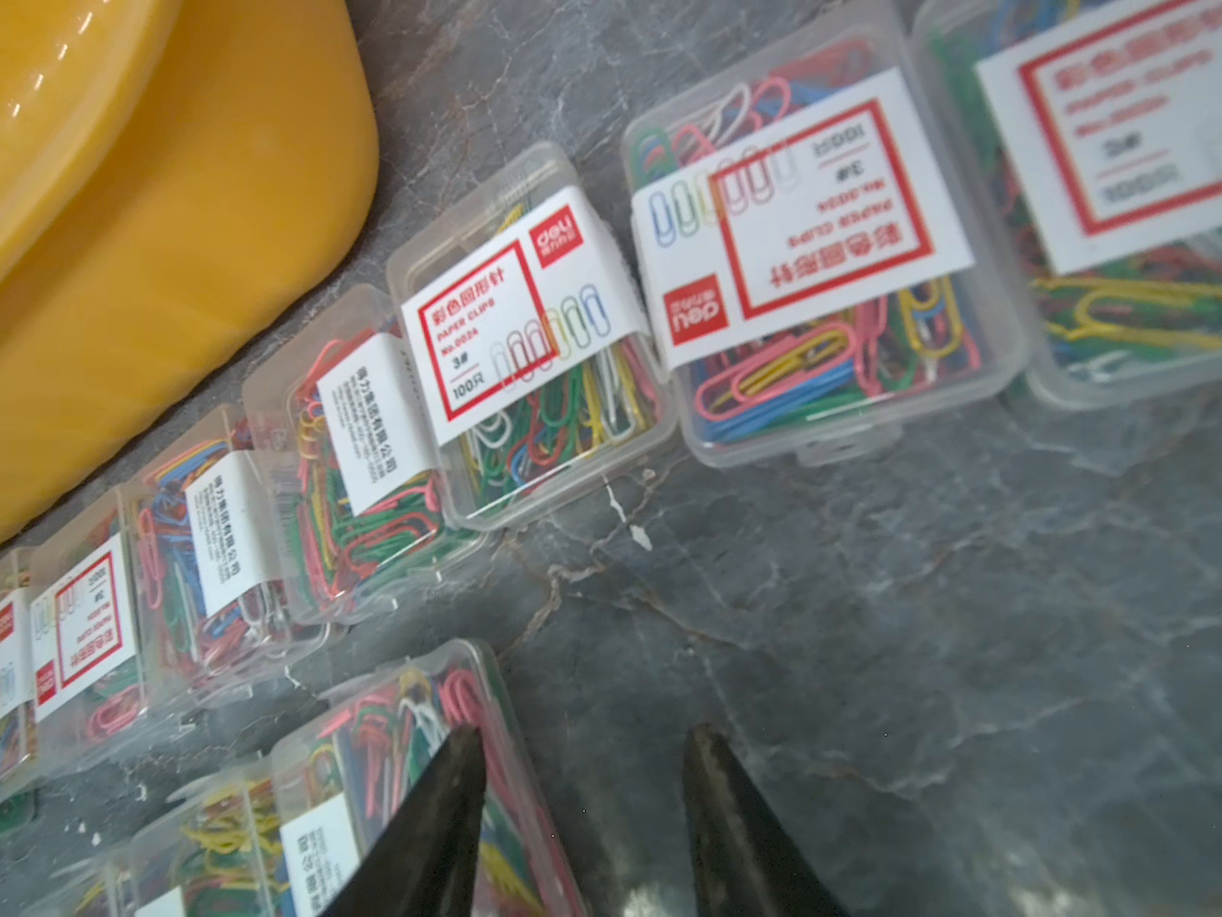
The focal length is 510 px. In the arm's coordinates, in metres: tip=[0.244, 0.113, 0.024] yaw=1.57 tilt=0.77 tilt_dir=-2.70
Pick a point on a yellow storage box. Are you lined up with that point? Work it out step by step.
Yellow storage box: pixel (121, 160)
Going straight down, the gripper lands at: (616, 725)
Error right in the picture: about -0.079 m
Error up in the picture: about 0.105 m
Picture right, in the arm's axes = (cos(yaw), sin(yaw)) = (cos(1.57), sin(1.57)) = (0.001, 1.000)
Picture up, in the arm's axes = (-sin(yaw), cos(yaw)) = (-1.000, 0.001)
Move = error right * picture right + error up * picture up = -0.079 * (0.001, 1.000) + 0.105 * (-1.000, 0.001) = (-0.105, -0.079) m
Target = tip + move = (0.244, 0.113) + (-0.105, -0.079) = (0.139, 0.034) m
Length of the move = sqrt((-0.105)^2 + (-0.079)^2) = 0.131 m
Lined up (within 0.02 m)? 0.131 >= 0.02, so no
